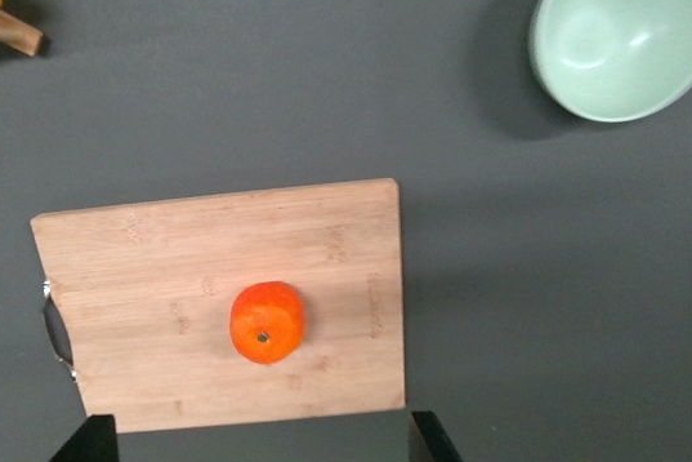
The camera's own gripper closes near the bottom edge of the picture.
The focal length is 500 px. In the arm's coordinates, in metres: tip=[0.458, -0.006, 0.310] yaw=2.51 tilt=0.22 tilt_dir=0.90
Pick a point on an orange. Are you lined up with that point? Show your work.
Orange: at (268, 311)
Spot straight below the gripper: (286, 222)
Error right in the image ≈ -0.016 m
Error up in the image ≈ -0.065 m
Image right, in the arm's axes = (cos(yaw), sin(yaw)) = (cos(2.51), sin(2.51)) = (-0.807, 0.590)
Image up, in the arm's axes = (-sin(yaw), cos(yaw)) = (-0.590, -0.807)
Move = error right · image right + error up · image up = -0.016 · (-0.807, 0.590) + (-0.065) · (-0.590, -0.807) = (0.051, 0.043) m
Target = tip + move = (0.458, -0.006) + (0.051, 0.043) = (0.509, 0.037) m
Distance to move = √(0.051² + 0.043²) = 0.067 m
Lined up (within 0.02 m)? 0.067 ≥ 0.02, so no
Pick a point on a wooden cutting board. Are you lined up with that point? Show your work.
Wooden cutting board: at (147, 276)
Spot straight below the gripper: (286, 222)
Error right in the image ≈ -0.132 m
Error up in the image ≈ -0.050 m
Image right, in the arm's axes = (cos(yaw), sin(yaw)) = (cos(2.51), sin(2.51)) = (-0.807, 0.590)
Image up, in the arm's axes = (-sin(yaw), cos(yaw)) = (-0.590, -0.807)
Move = error right · image right + error up · image up = -0.132 · (-0.807, 0.590) + (-0.050) · (-0.590, -0.807) = (0.136, -0.038) m
Target = tip + move = (0.458, -0.006) + (0.136, -0.038) = (0.594, -0.044) m
Distance to move = √(0.136² + (-0.038)²) = 0.141 m
Lined up (within 0.02 m)? 0.141 ≥ 0.02, so no
